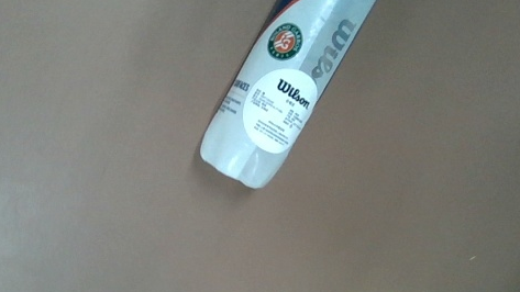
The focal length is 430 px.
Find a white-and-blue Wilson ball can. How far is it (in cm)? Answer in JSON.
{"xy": [292, 64], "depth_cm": 33.9}
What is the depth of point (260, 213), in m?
0.45
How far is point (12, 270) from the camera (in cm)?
42.0
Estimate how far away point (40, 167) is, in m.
0.40
